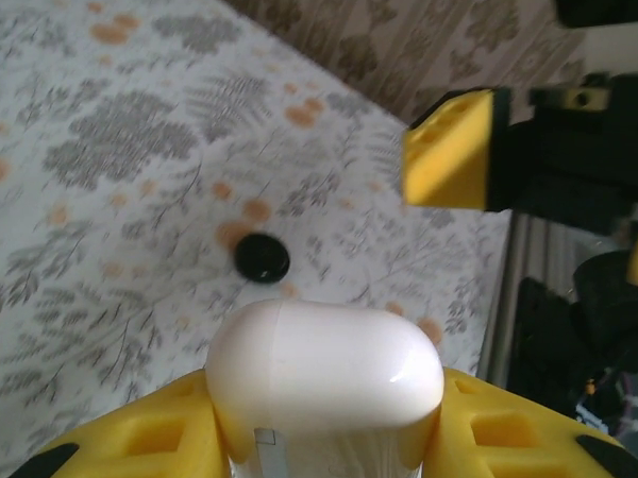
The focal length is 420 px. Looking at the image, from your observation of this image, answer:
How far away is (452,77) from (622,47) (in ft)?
0.655

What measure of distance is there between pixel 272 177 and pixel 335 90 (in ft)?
0.745

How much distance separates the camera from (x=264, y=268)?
0.345 meters

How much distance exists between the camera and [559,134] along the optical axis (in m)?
0.192

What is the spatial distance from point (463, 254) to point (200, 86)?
1.197 feet

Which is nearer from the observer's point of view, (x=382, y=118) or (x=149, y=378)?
(x=149, y=378)

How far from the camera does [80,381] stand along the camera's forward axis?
261 millimetres

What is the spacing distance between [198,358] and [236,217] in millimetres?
141

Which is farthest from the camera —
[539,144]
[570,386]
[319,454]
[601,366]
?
[570,386]

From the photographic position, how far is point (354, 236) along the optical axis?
43.4 cm

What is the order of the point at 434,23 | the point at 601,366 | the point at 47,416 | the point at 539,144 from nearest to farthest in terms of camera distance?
the point at 539,144
the point at 47,416
the point at 601,366
the point at 434,23

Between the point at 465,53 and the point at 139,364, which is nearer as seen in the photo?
the point at 139,364

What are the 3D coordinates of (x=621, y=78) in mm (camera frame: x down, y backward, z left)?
(-62, -160, -117)

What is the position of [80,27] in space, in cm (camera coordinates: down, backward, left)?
(-24.0, -46.5, 27.0)

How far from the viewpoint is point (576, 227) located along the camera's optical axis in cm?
19.3

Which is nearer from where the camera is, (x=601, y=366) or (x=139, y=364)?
(x=139, y=364)

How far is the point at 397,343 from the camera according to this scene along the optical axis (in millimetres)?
69

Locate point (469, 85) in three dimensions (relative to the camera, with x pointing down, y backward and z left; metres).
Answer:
(-0.221, -0.595, -0.216)

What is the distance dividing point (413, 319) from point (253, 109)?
0.303 m

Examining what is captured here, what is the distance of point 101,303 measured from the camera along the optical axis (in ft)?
0.968

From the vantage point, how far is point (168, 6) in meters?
0.558

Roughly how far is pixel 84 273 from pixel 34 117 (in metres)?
0.171

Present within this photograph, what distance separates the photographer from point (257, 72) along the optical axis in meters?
0.545
